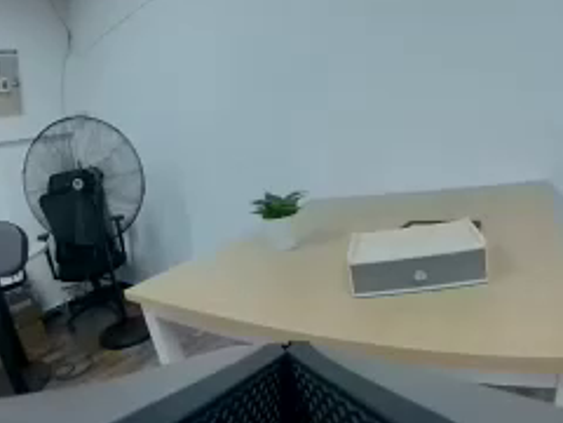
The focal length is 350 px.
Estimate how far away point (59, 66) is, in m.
2.745
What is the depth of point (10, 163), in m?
2.382
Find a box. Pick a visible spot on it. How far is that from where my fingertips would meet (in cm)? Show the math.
Where the fingertips would meet: at (270, 340), depth ≈ 10.7 cm
Box: at (414, 259), depth ≈ 58.8 cm
Forward = object depth - fingertip depth = 58.8 - 10.7 = 48.1 cm
Right of the fingertips ≈ 21.9 cm
Down from the fingertips ≈ 9.6 cm
Straight-line distance = √(forward² + right² + down²) = √(48.1² + 21.9² + 9.6²) = 53.7 cm
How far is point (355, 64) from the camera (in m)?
1.442
